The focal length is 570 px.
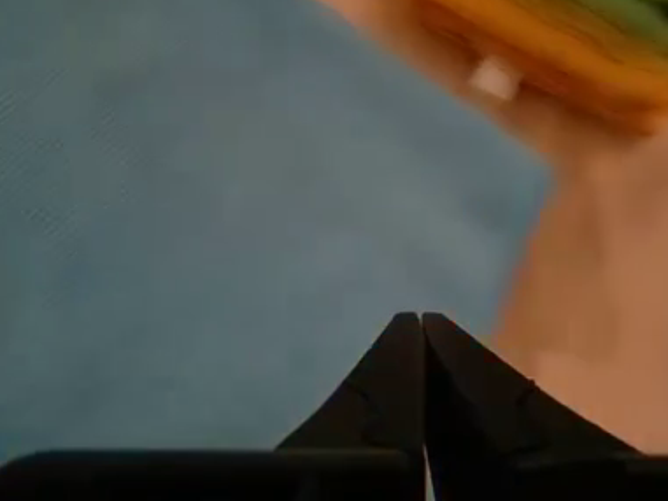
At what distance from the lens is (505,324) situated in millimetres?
208

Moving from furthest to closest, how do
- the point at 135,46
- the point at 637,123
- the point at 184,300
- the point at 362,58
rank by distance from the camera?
the point at 637,123, the point at 362,58, the point at 135,46, the point at 184,300

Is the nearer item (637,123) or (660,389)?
(660,389)

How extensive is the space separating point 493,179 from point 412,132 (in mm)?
41

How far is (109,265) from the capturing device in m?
0.163

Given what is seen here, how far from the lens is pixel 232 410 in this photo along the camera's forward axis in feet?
0.523

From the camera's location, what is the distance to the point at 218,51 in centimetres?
21.4

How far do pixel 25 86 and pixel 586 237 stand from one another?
0.223m

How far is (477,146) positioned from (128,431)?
0.582 ft

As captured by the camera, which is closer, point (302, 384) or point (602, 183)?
point (302, 384)

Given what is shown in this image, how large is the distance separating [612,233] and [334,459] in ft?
0.847

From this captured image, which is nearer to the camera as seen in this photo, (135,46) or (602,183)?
(135,46)

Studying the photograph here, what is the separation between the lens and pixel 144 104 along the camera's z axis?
19.1 centimetres

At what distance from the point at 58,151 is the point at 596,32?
0.751 feet

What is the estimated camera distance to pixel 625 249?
255mm

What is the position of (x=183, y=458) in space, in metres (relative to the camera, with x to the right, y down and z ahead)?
(-0.009, 0.013, 0.036)

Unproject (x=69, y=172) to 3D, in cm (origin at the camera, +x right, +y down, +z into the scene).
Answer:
(-7.7, -2.3, 17.1)

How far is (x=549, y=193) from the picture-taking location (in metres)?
0.251

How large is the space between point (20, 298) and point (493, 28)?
21.6cm

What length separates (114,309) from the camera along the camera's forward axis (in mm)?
158

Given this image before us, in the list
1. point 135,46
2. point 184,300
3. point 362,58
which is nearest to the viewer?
point 184,300

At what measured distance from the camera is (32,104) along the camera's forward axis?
0.176 meters

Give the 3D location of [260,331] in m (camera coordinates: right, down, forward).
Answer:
(-0.022, 0.024, 0.172)
